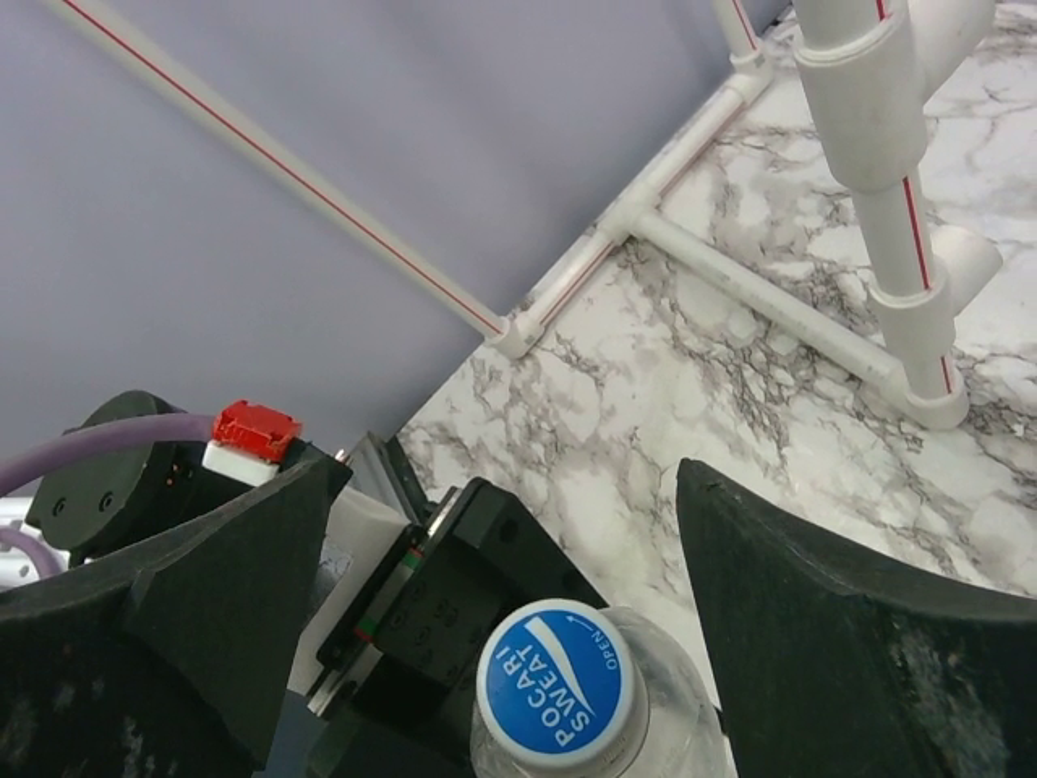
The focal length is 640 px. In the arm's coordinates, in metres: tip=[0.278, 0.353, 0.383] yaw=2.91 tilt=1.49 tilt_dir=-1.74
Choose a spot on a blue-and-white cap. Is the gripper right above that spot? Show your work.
Blue-and-white cap: pixel (559, 684)
Going straight down, the gripper lands at: (846, 690)
Gap right in the image ≈ 0.017 m (measured in the arm's xy plane; from this camera angle, the point appears left of the landing spot)
Gap up in the image ≈ -0.047 m
Image right, in the arm's axes = (cos(yaw), sin(yaw)) = (cos(2.91), sin(2.91)) = (-0.973, 0.230)
Image up, in the arm's axes = (-sin(yaw), cos(yaw)) = (-0.230, -0.973)
Move = gap right × image right + gap up × image up = 0.017 × (-0.973, 0.230) + (-0.047) × (-0.230, -0.973) = (-0.006, 0.050) m
New position = tip + move = (0.278, 0.353) + (-0.006, 0.050) = (0.272, 0.403) m
Distance to move = √((-0.006)² + 0.050²) = 0.050 m
Lined up (within 0.02 m)? 0.050 ≥ 0.02, so no
